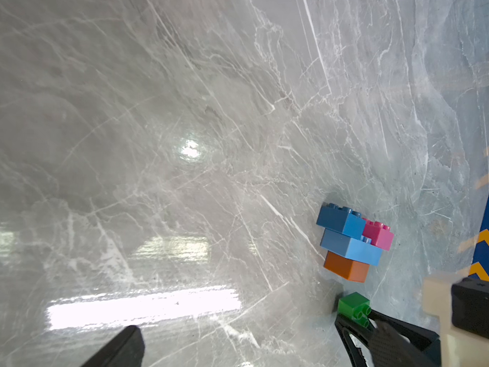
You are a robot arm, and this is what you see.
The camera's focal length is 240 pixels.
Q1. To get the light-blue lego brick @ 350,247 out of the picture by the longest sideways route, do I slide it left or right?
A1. Left

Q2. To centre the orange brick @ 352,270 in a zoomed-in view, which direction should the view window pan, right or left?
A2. Right

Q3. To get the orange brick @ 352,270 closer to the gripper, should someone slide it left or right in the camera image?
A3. Left

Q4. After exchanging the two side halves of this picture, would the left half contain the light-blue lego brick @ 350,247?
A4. Yes

